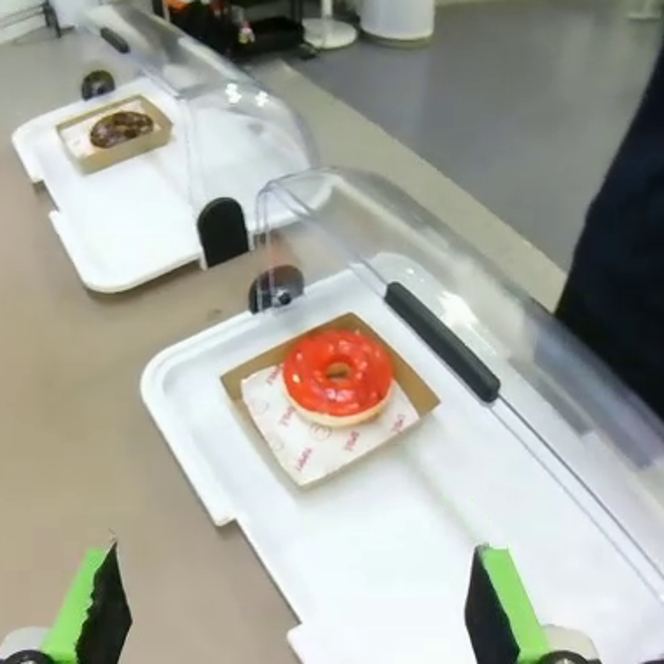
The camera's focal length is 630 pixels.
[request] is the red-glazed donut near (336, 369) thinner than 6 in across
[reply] yes
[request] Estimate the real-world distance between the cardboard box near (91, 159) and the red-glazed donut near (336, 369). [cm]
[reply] about 48.1 cm
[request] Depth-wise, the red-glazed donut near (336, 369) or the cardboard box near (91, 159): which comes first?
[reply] the red-glazed donut
